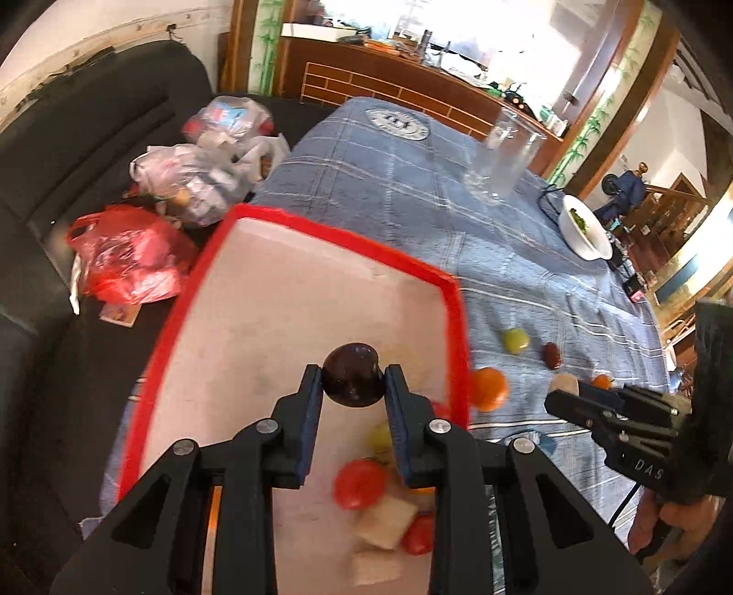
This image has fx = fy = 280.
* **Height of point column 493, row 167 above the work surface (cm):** 6
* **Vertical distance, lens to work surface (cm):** 19
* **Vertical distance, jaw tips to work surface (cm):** 7
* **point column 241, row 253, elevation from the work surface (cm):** 2
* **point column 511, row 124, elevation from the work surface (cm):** 13
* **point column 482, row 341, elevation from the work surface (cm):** 0
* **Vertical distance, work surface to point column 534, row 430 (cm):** 0
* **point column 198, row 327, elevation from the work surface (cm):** 2
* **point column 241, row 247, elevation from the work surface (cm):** 2
